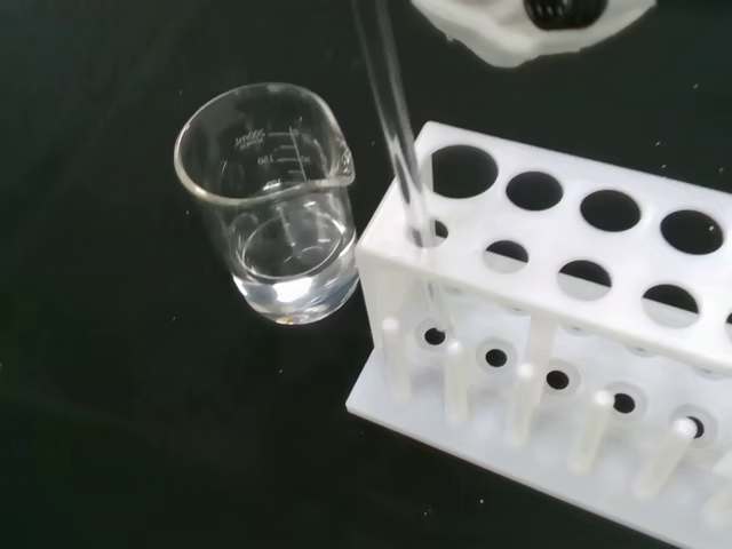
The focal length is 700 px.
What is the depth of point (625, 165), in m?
0.382
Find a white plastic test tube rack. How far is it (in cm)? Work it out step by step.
Pixel: (578, 388)
Edge pixels: (523, 482), (600, 164)
Size in the image = √((600 - 523)² + (482 - 164)²) = 327 px
True size ≈ 13.5 cm
Distance from the camera = focal length · true size / size in the image = 700 · 13.5 / 327 = 28.9 cm
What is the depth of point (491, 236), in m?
0.259
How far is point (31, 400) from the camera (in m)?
0.344
